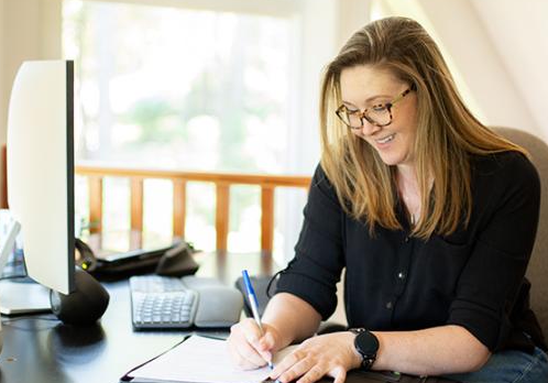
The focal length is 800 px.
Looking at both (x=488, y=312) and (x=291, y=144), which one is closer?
(x=488, y=312)

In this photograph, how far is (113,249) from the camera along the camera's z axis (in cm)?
221

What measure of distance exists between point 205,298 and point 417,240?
0.41 m

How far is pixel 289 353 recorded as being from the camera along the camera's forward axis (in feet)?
4.06

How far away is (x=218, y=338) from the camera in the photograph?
133 centimetres

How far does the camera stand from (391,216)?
1.48 meters

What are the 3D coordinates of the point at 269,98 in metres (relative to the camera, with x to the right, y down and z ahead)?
(-0.03, -0.52, 4.54)

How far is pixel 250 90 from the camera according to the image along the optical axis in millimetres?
4520

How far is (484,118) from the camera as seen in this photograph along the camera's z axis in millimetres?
4809

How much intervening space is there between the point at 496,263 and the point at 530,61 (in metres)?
3.46

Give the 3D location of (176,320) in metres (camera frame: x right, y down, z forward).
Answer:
(-0.17, 0.23, 1.44)

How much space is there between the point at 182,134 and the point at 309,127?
716 millimetres

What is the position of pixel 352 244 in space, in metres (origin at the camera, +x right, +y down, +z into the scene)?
(0.15, 0.10, 1.52)

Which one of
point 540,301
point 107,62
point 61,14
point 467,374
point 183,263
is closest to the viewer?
point 467,374

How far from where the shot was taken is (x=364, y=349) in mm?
1208

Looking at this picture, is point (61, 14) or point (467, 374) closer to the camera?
point (467, 374)

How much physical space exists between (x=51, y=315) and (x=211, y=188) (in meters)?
3.05

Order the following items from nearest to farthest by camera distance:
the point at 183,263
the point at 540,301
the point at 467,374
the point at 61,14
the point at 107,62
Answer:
1. the point at 467,374
2. the point at 540,301
3. the point at 183,263
4. the point at 61,14
5. the point at 107,62

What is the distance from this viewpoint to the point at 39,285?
5.46ft

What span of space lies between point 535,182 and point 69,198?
31.8 inches

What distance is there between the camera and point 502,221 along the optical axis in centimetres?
139

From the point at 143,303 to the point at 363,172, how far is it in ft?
1.58

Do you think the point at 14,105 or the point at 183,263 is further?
the point at 183,263
